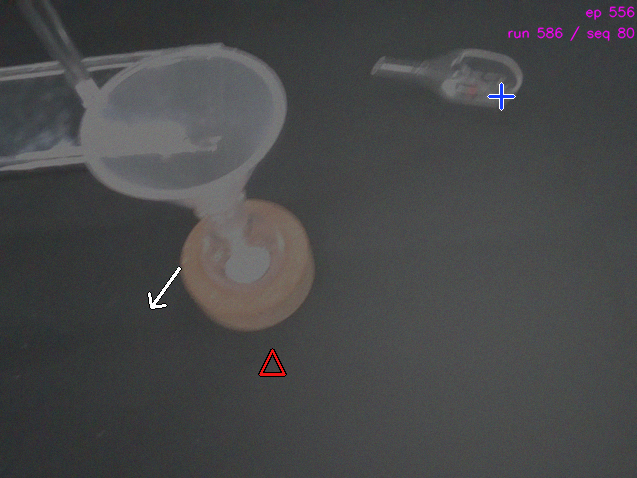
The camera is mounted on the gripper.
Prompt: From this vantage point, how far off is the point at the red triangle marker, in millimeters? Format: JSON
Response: {"result_mm": 367}

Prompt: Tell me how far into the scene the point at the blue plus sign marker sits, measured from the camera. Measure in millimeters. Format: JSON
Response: {"result_mm": 438}

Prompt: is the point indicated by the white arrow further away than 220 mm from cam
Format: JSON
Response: {"result": true}

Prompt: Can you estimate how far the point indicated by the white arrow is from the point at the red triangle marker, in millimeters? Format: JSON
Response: {"result_mm": 88}

